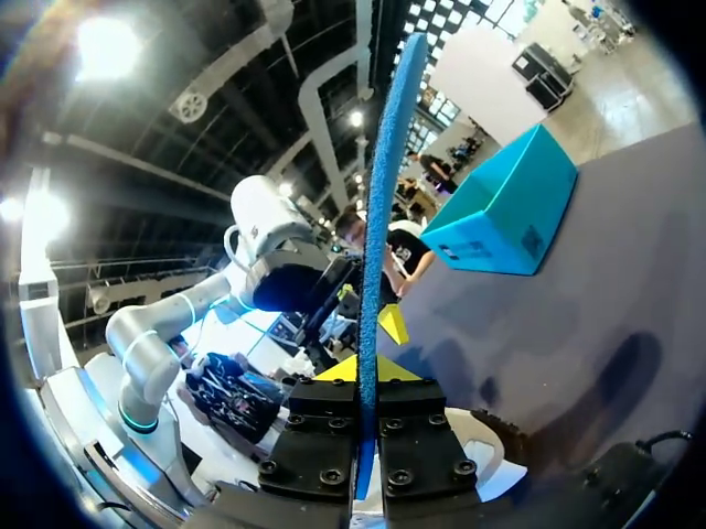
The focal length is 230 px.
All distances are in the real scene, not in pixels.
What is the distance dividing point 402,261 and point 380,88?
750.0 centimetres

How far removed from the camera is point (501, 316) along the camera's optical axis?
330 mm

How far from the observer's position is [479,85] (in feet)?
11.774

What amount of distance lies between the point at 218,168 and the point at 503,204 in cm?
616.5

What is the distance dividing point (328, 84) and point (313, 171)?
10.228 ft

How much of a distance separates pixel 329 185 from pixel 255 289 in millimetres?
8242

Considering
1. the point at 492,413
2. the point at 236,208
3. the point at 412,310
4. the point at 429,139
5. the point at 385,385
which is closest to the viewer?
the point at 385,385

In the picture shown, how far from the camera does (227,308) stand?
0.588 meters

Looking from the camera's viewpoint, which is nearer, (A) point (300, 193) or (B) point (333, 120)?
(B) point (333, 120)

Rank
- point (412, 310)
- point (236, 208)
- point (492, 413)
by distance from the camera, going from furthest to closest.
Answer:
1. point (412, 310)
2. point (236, 208)
3. point (492, 413)

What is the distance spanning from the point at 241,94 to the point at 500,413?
5855 millimetres

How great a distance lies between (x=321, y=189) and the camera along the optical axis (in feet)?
25.636

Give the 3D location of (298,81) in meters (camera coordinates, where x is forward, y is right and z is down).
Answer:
(4.097, -1.729, -4.685)

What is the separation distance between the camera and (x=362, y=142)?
7.484 metres

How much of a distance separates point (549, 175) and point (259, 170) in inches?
268.83

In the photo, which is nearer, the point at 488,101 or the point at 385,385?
the point at 385,385

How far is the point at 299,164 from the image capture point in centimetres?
654.8

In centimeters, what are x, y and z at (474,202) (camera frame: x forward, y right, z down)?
(66.7, 34.0, -22.1)

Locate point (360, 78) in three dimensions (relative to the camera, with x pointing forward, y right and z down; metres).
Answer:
(5.235, -0.256, -5.811)

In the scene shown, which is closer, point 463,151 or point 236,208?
point 236,208

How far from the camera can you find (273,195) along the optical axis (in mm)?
329

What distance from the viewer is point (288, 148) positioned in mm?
5790

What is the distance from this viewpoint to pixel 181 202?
4078mm
